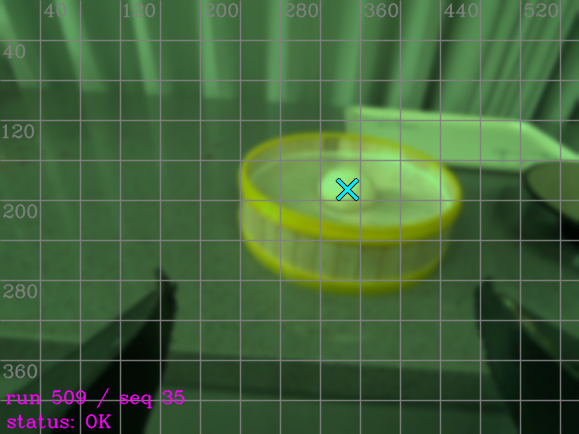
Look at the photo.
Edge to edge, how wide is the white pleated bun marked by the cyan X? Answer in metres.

About 0.057 meters

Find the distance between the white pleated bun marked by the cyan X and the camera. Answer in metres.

About 0.351 meters

